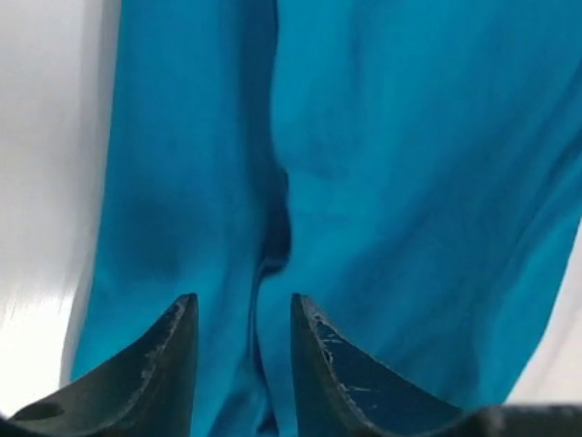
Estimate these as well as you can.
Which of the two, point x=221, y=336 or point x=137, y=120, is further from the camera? point x=221, y=336
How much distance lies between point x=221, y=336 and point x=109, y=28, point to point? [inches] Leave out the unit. 3.8
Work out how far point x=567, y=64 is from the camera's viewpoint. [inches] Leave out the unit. 9.0
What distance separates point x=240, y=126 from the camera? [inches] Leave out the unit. 6.1
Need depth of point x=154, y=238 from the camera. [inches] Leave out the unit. 5.9
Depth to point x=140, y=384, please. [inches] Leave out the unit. 3.3
